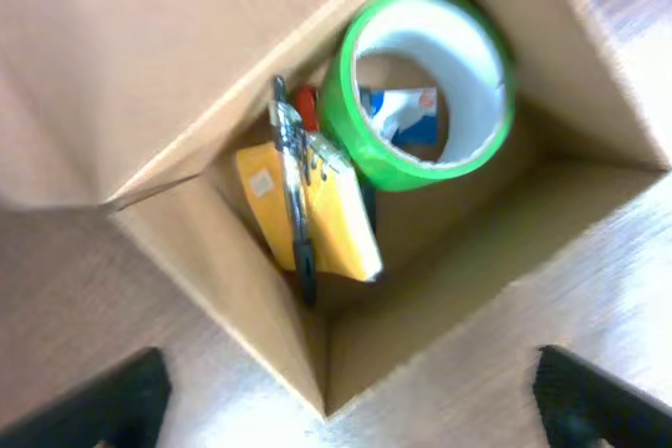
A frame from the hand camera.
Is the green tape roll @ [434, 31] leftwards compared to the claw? No
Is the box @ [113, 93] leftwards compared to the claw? Yes
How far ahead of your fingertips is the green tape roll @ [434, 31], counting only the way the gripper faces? 156 mm or so.
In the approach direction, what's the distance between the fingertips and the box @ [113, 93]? Roughly 94 mm ahead of the tips.
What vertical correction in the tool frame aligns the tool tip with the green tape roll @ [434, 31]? It's 70 mm up.
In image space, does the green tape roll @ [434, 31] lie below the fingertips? No.
